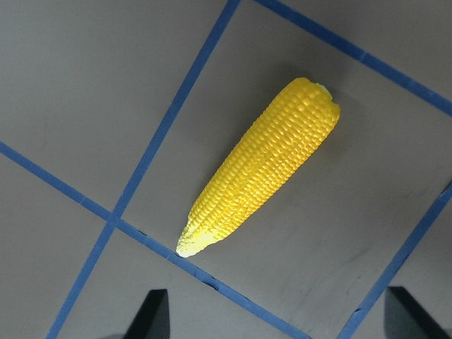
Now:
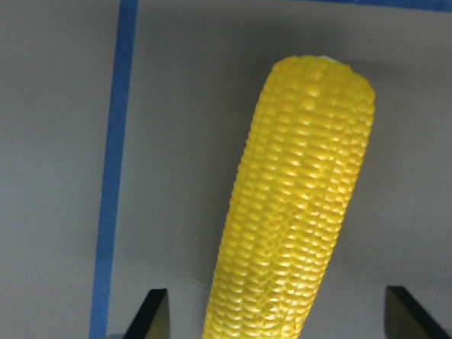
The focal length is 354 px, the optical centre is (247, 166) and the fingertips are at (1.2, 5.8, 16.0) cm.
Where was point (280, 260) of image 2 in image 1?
[253, 175]
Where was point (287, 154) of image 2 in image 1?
[280, 127]
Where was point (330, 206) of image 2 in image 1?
[289, 162]
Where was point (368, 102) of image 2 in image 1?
[332, 120]
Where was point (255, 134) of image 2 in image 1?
[269, 109]
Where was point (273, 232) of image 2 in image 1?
[256, 161]
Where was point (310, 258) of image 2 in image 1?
[268, 181]
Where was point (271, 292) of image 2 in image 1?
[242, 188]
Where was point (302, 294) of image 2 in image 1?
[256, 197]
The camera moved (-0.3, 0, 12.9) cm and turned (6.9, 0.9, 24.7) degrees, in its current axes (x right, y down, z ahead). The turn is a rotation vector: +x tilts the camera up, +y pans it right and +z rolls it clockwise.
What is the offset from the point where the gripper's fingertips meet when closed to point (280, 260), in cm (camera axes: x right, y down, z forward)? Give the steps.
Same point in image 1: (253, 175)
Lens distortion: small
Without the rotation = (253, 175) rotated by (-6.9, -0.9, -24.7) degrees = (260, 214)
Disparity in y = 214 - 260 = -46 px
Pixels from centre = 214 - 166 = 48 px
Depth = (focal length × move down - pixels from centre × move ahead) / disparity = (354 × 0 - 48 × 12.9) / (-46) = (0 - 619.2) / (-46) = -619.2 / (-46) = 13.5 cm
Right of the camera = (x - centre x) × depth / focal length = (280 - 247) × 13.5 / 354 = 1.3 cm
Down from the camera = (y - centre y) × depth / focal length = (260 - 166) × 13.5 / 354 = 3.6 cm
Offset = (right, down, depth) - fingertips = (1.3, 3.6, 13.5) - (1.2, 5.8, 16.0) = (0.1, -2.2, -2.5) cm
Between the fingers? no
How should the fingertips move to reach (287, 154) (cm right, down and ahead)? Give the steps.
Same point in image 1: (280, 127)
Lens distortion: small
Without the rotation = (280, 127) rotated by (-6.9, -0.9, -24.7) degrees = (264, 160)
Disparity in x = 264 - 287 = -23 px
Pixels from centre = 264 - 247 = 17 px
Depth = (focal length × move right - pixels from centre × move ahead) / disparity = (354 × (-0.3) - 17 × 12.9) / (-23) = (-106.2 - 219.3) / (-23) = -325.5 / (-23) = 14.2 cm
Right of the camera = (x - centre x) × depth / focal length = (287 - 247) × 14.2 / 354 = 1.6 cm
Down from the camera = (y - centre y) × depth / focal length = (154 - 166) × 14.2 / 354 = -0.5 cm
Offset = (right, down, depth) - fingertips = (1.6, -0.5, 14.2) - (1.2, 5.8, 16.0) = (0.4, -6.3, -1.8) cm
Between the fingers? no
